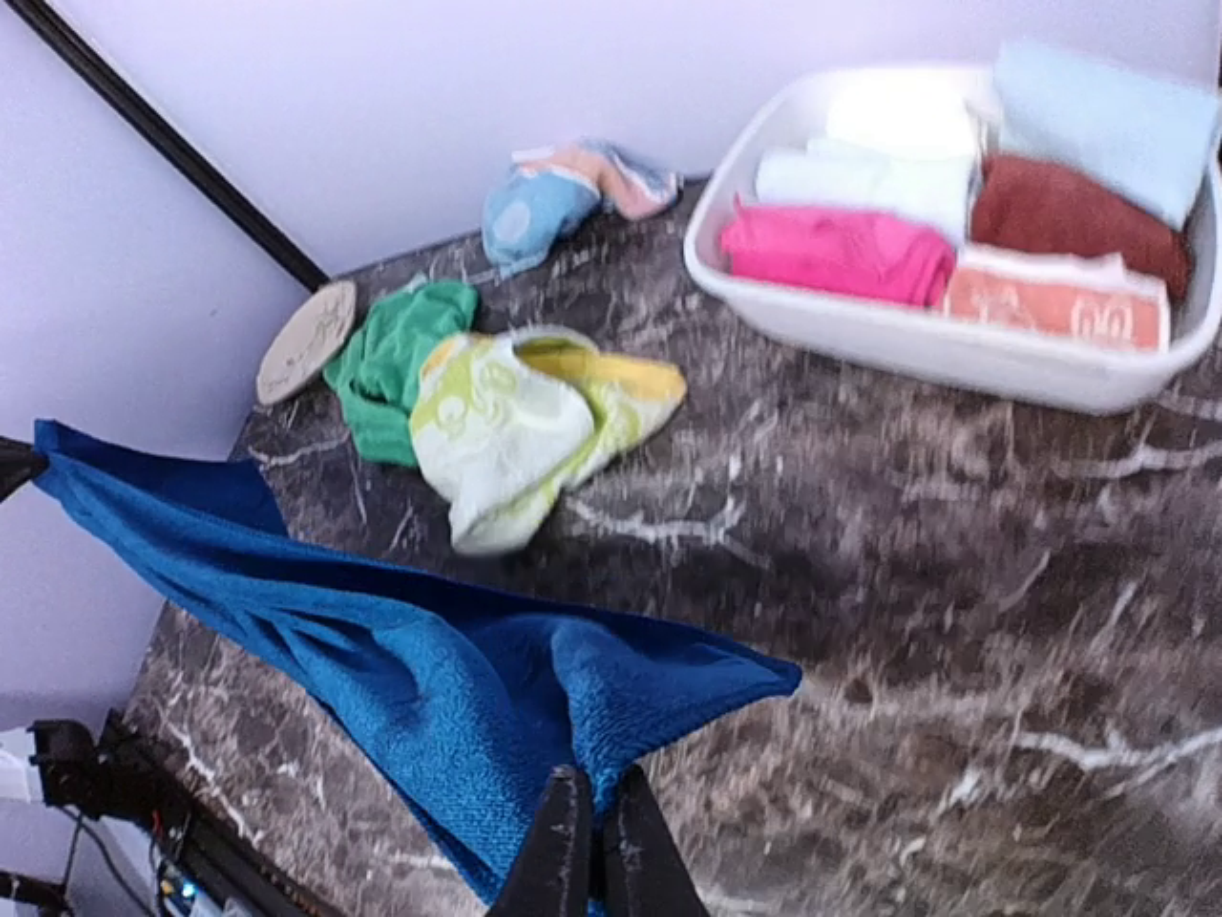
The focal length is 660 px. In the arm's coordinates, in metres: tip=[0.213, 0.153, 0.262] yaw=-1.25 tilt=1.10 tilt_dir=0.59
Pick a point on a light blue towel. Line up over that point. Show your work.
Light blue towel: at (1114, 106)
Where the gripper would land: (827, 813)
Offset right in the image ~ 0.281 m
Offset up in the image ~ 0.320 m
Image right, in the arm's axes = (cos(yaw), sin(yaw)) = (cos(-1.25), sin(-1.25)) = (0.315, -0.949)
Image up, in the arm's axes = (-sin(yaw), cos(yaw)) = (0.949, 0.315)
Move = offset right * image right + offset up * image up = 0.281 * (0.315, -0.949) + 0.320 * (0.949, 0.315) = (0.392, -0.166) m
Target = tip + move = (0.213, 0.153) + (0.392, -0.166) = (0.605, -0.013) m
Distance to move = sqrt(0.392**2 + (-0.166)**2) = 0.426 m
Lined up before the move (within 0.02 m)? 0.426 >= 0.02, so no
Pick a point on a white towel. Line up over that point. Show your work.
White towel: at (850, 176)
Where the gripper would land: (827, 813)
Offset right in the image ~ 0.104 m
Offset up in the image ~ 0.387 m
Image right, in the arm's axes = (cos(yaw), sin(yaw)) = (cos(-1.25), sin(-1.25)) = (0.315, -0.949)
Image up, in the arm's axes = (-sin(yaw), cos(yaw)) = (0.949, 0.315)
Move = offset right * image right + offset up * image up = 0.104 * (0.315, -0.949) + 0.387 * (0.949, 0.315) = (0.400, 0.023) m
Target = tip + move = (0.213, 0.153) + (0.400, 0.023) = (0.613, 0.176) m
Distance to move = sqrt(0.400**2 + 0.023**2) = 0.401 m
Lined up before the move (within 0.02 m)? 0.401 >= 0.02, so no
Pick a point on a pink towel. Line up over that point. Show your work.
Pink towel: at (854, 253)
Where the gripper would land: (827, 813)
Offset right in the image ~ 0.084 m
Offset up in the image ~ 0.306 m
Image right, in the arm's axes = (cos(yaw), sin(yaw)) = (cos(-1.25), sin(-1.25)) = (0.315, -0.949)
Image up, in the arm's axes = (-sin(yaw), cos(yaw)) = (0.949, 0.315)
Move = offset right * image right + offset up * image up = 0.084 * (0.315, -0.949) + 0.306 * (0.949, 0.315) = (0.317, 0.017) m
Target = tip + move = (0.213, 0.153) + (0.317, 0.017) = (0.530, 0.170) m
Distance to move = sqrt(0.317**2 + 0.017**2) = 0.317 m
Lined up before the move (within 0.02 m)? 0.317 >= 0.02, so no
